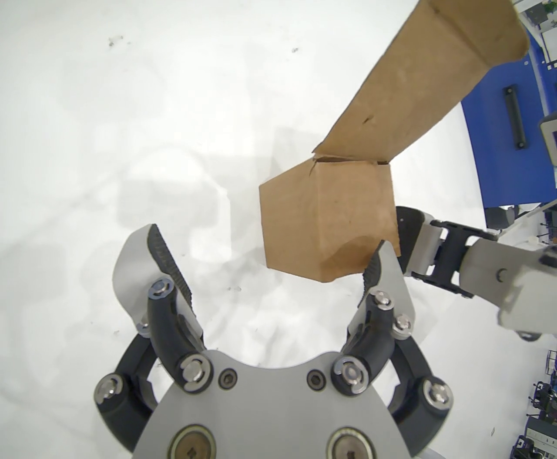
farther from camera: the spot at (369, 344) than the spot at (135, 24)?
No
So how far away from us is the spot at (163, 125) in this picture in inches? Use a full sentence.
The spot at (163, 125) is at a depth of 6.3 inches.
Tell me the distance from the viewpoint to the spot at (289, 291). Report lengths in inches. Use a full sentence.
Seen from the camera, the spot at (289, 291) lies at a depth of 8.4 inches.
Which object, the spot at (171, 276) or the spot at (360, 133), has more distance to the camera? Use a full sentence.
Comparing the spot at (171, 276) with the spot at (360, 133), the object at greater depth is the spot at (360, 133).
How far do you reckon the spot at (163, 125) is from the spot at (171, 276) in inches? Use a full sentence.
From the spot at (163, 125) to the spot at (171, 276) it is 5.3 inches.
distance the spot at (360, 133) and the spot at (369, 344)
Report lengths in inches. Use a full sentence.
Taking depth into account, the spot at (360, 133) and the spot at (369, 344) are 4.5 inches apart.
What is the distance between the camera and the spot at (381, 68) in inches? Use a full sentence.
The camera depth at the spot at (381, 68) is 3.4 inches.
